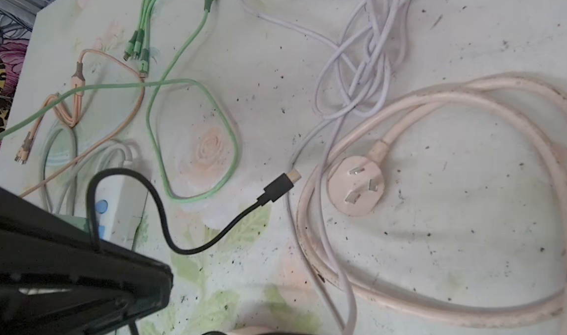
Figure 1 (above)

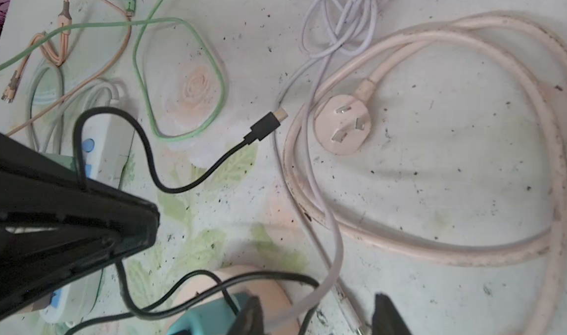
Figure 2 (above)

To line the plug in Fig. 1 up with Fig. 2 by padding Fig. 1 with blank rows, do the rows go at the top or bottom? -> bottom
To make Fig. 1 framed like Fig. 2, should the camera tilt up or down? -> down
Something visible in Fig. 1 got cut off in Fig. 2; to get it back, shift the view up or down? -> up
